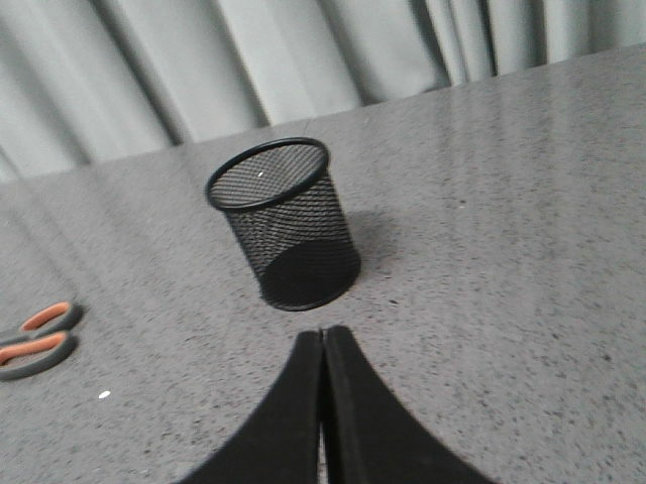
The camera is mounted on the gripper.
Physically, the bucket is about 12.8 cm in length.
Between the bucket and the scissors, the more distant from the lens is the scissors.
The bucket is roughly 7.5 cm across.
